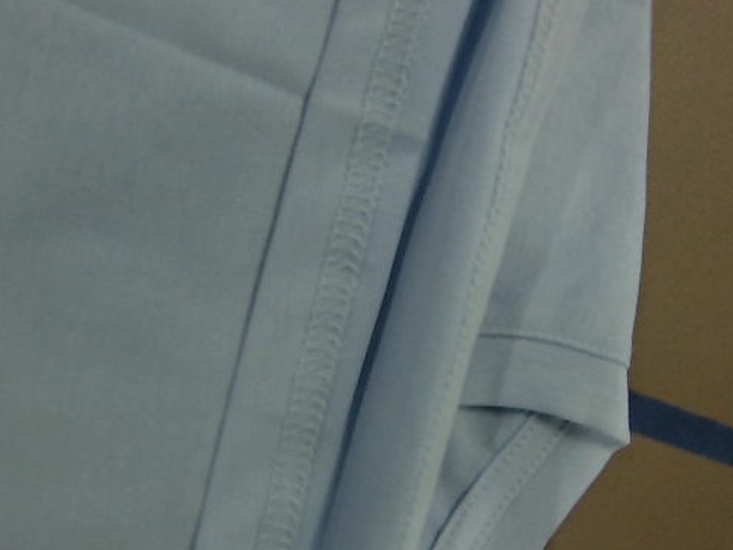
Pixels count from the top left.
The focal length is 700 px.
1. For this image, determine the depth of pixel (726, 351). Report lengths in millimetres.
184
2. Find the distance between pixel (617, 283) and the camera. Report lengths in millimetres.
170
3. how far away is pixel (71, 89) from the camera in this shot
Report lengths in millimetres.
139
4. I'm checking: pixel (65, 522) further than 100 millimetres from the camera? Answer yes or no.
yes
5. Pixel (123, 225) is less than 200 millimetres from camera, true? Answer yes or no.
yes
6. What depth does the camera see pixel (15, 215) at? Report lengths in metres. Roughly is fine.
0.14
